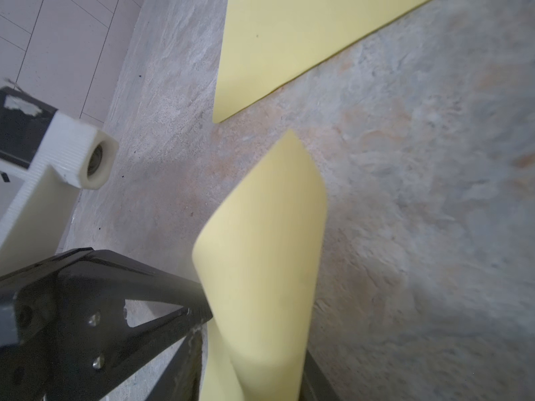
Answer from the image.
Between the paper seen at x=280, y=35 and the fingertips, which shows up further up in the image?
The paper seen at x=280, y=35.
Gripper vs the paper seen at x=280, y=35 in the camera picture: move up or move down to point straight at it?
Up.
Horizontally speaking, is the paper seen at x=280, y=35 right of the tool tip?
Yes.
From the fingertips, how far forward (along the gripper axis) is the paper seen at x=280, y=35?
4.4 inches.
